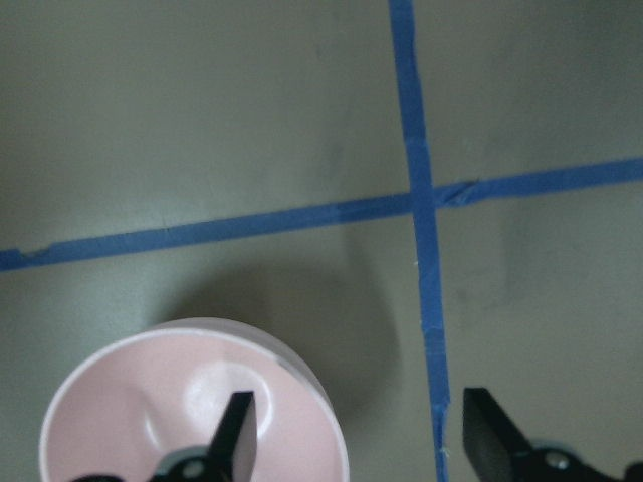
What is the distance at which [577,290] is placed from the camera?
0.705 ft

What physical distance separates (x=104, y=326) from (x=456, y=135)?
0.612 ft

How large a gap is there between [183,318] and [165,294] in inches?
0.56

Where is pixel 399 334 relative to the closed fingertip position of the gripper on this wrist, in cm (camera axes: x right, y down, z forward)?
(2.4, -1.4, 6.1)

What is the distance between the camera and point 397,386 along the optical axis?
0.227 m

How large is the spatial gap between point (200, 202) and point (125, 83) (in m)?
0.060

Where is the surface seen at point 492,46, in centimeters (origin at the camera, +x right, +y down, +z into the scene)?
(7.1, -8.2, 19.5)

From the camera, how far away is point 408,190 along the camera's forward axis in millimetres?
208

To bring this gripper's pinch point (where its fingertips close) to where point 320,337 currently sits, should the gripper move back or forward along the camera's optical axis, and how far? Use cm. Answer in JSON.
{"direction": "forward", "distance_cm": 6.2}

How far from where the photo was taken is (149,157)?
0.683 feet

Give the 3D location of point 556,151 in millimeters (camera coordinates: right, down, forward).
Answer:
(102, -40, 203)

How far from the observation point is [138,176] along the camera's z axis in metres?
0.210

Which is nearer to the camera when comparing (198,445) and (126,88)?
(126,88)

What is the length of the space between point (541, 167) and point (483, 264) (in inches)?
1.94

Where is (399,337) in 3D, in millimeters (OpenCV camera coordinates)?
(36, 45, 222)

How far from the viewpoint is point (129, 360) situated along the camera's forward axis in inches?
7.97

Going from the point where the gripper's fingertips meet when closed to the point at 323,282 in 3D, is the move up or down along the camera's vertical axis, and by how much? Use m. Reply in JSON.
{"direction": "up", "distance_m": 0.039}

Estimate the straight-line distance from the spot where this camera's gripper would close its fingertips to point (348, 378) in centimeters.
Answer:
6.7

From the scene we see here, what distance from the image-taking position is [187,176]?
20.9 cm

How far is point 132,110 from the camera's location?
20.4 centimetres

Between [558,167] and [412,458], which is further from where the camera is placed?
[412,458]

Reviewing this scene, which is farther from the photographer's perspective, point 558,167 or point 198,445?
point 198,445

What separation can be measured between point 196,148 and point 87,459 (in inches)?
5.58

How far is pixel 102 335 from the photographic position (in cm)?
22.6

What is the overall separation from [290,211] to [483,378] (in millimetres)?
122
